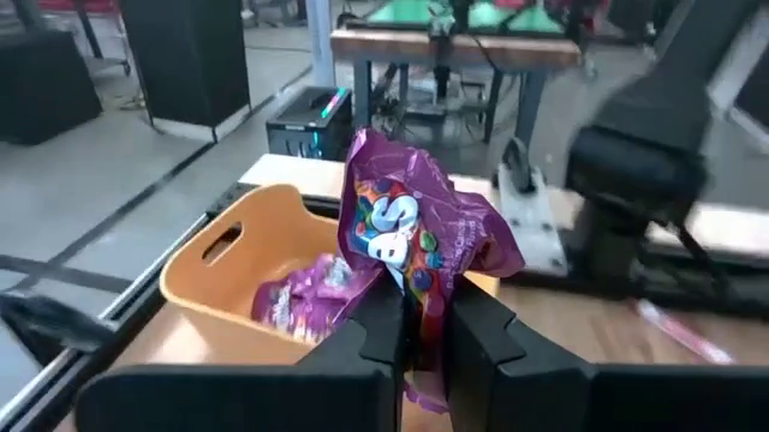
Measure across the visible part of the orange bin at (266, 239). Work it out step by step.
Real size: about 13.9 cm
Opposite edges: (205, 337), (329, 218)
Size in pixels = sqrt((329 - 205)^2 + (337 - 218)^2) = 172 px
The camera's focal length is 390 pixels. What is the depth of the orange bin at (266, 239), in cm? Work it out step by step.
Depth = focal length * real size / size in pixels = 390 * 13.9 / 172 = 31.5 cm
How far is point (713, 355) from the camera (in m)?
0.28
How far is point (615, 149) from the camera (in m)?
0.27
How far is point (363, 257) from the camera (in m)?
0.10
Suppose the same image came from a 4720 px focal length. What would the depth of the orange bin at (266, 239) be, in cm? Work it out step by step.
Depth = focal length * real size / size in pixels = 4720 * 13.9 / 172 = 381.4 cm
